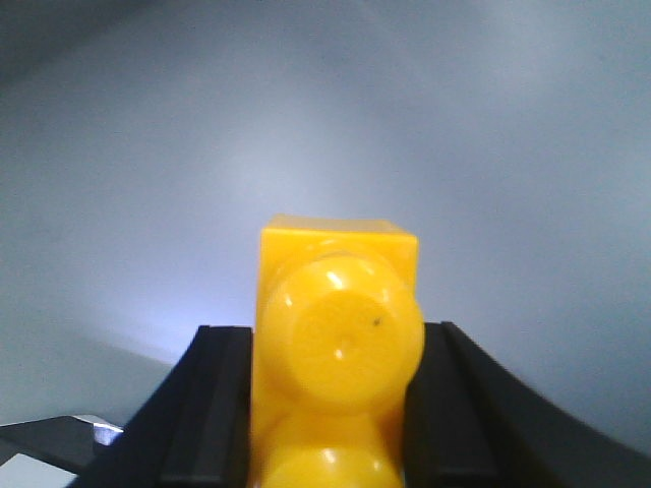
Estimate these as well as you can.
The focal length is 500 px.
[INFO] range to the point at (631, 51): 139 cm
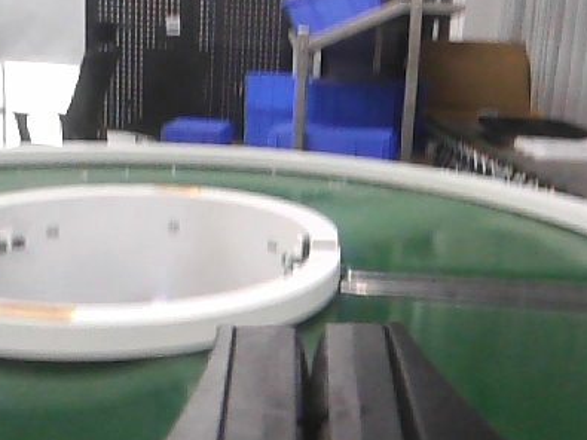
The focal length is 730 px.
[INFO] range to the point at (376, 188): 159 cm
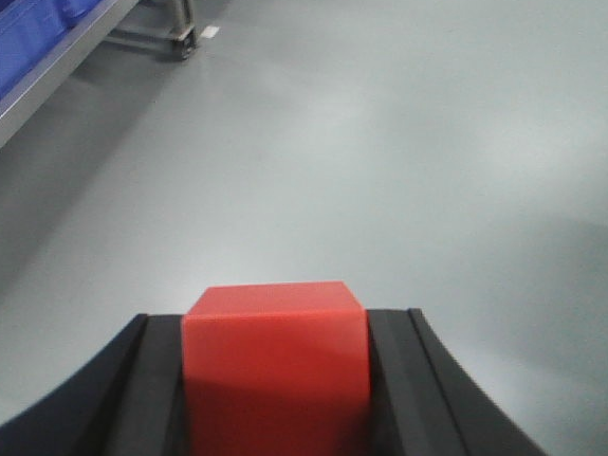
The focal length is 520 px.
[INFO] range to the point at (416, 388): 9 cm
